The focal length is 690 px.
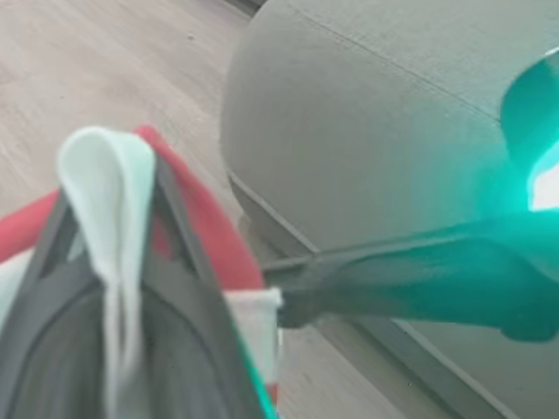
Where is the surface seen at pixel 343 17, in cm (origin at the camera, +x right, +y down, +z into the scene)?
(6.1, -18.5, 66.0)

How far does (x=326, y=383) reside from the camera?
2.552 feet

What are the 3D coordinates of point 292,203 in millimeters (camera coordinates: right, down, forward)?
(11, -8, 754)

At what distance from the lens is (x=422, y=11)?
64.1 centimetres

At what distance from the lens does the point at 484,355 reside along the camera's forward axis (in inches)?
25.30

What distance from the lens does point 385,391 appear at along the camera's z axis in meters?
0.79

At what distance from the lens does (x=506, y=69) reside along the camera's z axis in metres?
0.58

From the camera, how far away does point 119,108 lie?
1066mm

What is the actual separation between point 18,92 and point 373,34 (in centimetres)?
66.3

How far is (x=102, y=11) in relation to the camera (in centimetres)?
129.3

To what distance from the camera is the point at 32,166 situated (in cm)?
93.9

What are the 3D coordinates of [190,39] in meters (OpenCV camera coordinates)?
(-0.167, -0.320, 1.262)

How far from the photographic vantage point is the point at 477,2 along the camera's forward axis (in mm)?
651
